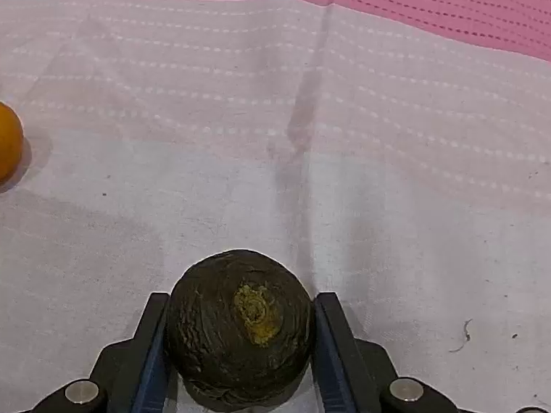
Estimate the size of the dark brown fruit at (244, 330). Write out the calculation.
Actual size ≈ 3.5 cm
Endpoints: (165, 330), (312, 330)
Apparent size = 312 − 165 = 147 px
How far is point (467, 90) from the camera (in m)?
0.196
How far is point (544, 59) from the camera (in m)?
0.223
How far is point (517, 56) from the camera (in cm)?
22.1
